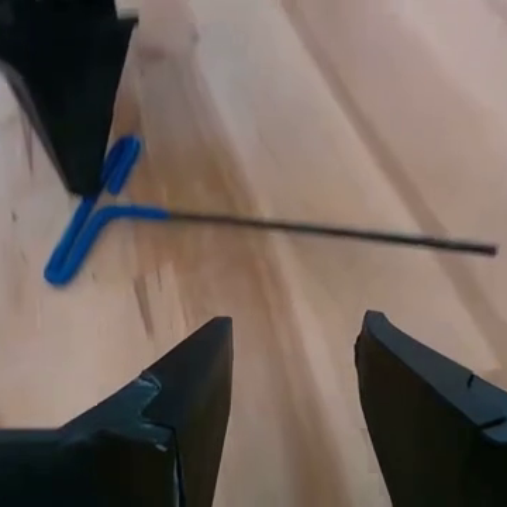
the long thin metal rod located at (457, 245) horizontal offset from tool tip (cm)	5 to the right
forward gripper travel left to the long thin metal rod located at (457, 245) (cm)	4
